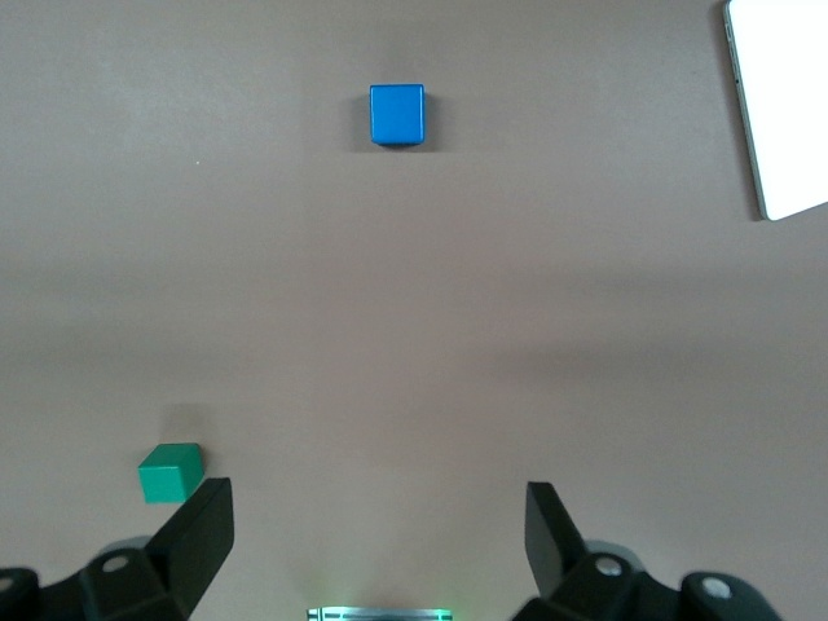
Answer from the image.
(1) The bright blue block at (397, 104) — depth? Don't use digits.
Solution: Forty-five centimetres.
